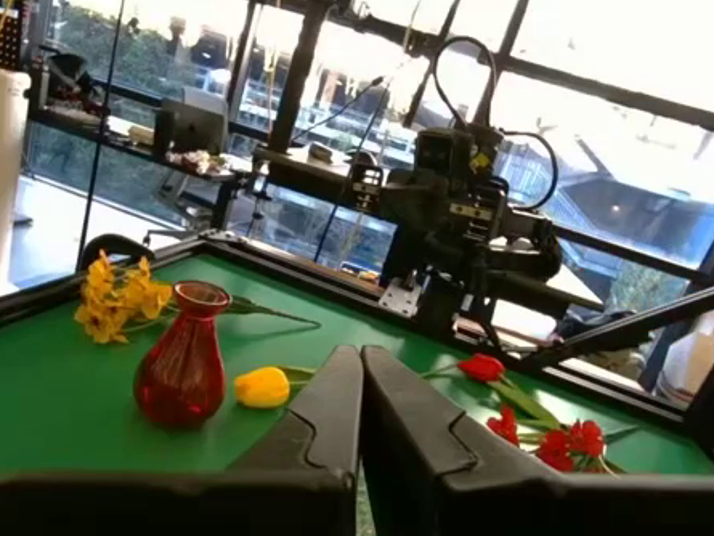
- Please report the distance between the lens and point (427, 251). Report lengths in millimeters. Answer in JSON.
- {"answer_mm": 732}
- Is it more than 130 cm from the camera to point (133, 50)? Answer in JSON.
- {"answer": true}
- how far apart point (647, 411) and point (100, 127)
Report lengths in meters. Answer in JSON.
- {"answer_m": 2.151}
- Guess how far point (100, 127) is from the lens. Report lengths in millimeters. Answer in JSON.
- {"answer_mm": 2089}
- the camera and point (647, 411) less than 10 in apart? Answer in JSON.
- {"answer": false}
